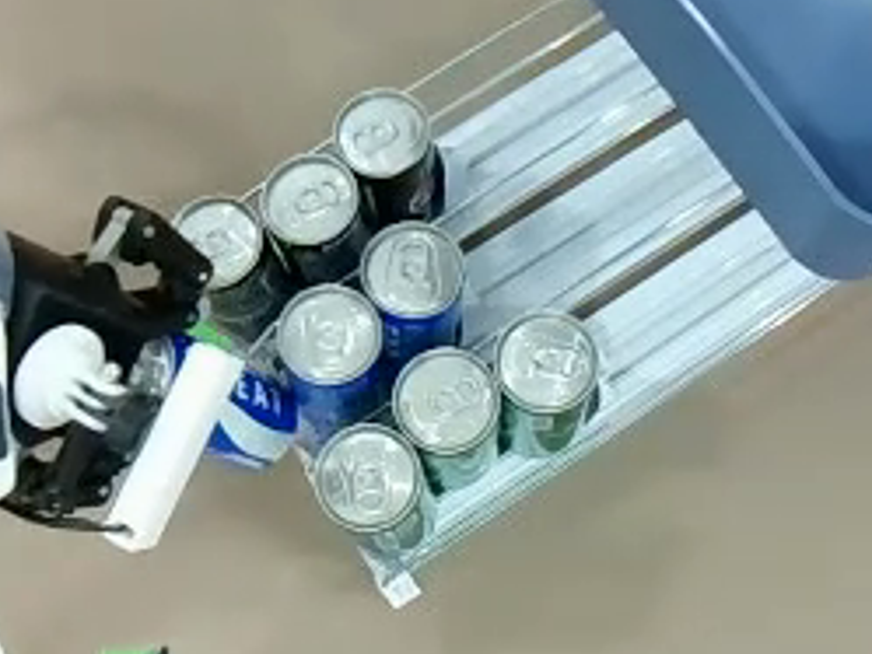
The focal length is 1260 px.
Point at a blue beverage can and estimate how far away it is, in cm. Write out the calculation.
Location: (414, 264)
Opposite edges: (397, 225), (437, 345)
Size in pixels = √((437 − 397)² + (345 − 225)²) = 126 px
Physical size ≈ 6.4 cm
Depth = focal length × physical size ÷ size in pixels = 1260 × 6.4 ÷ 126 = 64.0 cm
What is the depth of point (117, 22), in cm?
82.4
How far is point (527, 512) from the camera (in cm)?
73.3
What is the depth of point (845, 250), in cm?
46.7
